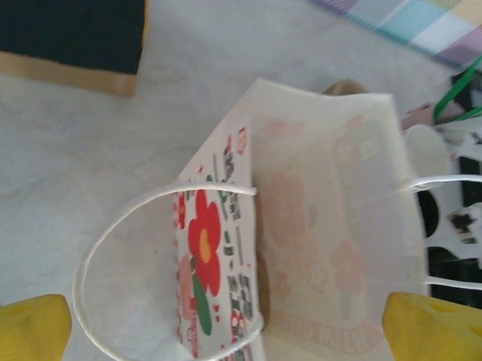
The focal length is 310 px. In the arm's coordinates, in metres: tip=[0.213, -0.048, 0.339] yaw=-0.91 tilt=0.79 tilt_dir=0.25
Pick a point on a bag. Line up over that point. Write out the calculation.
Bag: pixel (336, 234)
Spot straight below the gripper: (126, 283)
Error right in the image ≈ 0.167 m
Error up in the image ≈ 0.044 m
Image right, in the arm's axes = (cos(yaw), sin(yaw)) = (cos(-0.91), sin(-0.91)) = (0.614, -0.790)
Image up, in the arm's axes = (-sin(yaw), cos(yaw)) = (0.790, 0.614)
Move = error right × image right + error up × image up = 0.167 × (0.614, -0.790) + 0.044 × (0.790, 0.614) = (0.137, -0.105) m
Target = tip + move = (0.213, -0.048) + (0.137, -0.105) = (0.350, -0.153) m
Length of the move = √(0.137² + (-0.105)²) = 0.173 m
Already lined up (within 0.02 m)? 0.173 ≥ 0.02, so no
